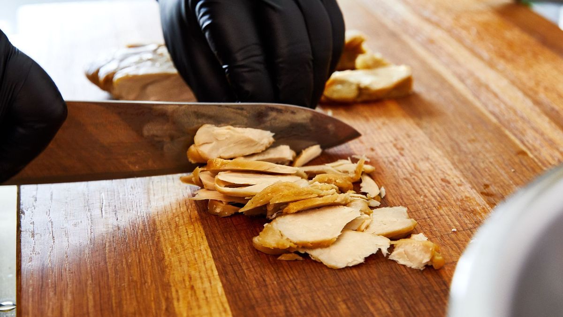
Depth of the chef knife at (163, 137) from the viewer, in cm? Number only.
48.0
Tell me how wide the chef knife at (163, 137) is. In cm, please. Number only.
3.9
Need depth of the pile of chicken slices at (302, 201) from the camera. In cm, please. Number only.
44.1
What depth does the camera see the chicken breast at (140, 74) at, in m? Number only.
0.568
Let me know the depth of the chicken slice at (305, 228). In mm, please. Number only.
432
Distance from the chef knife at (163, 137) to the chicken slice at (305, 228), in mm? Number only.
106
